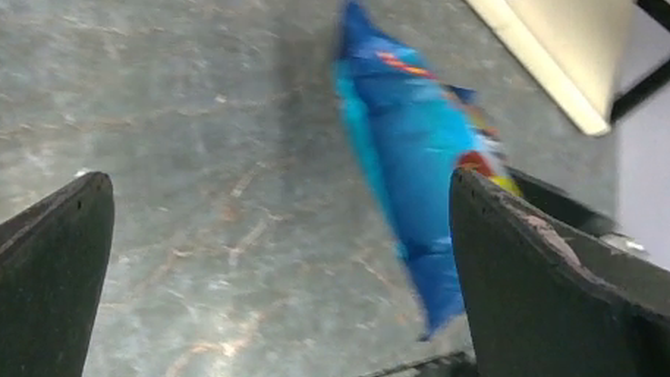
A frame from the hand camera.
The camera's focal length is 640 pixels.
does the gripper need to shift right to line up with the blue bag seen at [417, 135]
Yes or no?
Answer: Yes
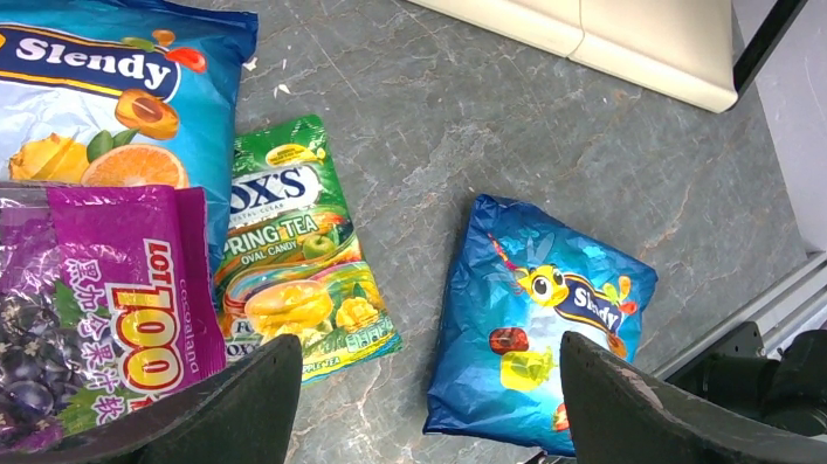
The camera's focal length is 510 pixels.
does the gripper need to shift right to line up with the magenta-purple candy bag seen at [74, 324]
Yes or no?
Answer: No
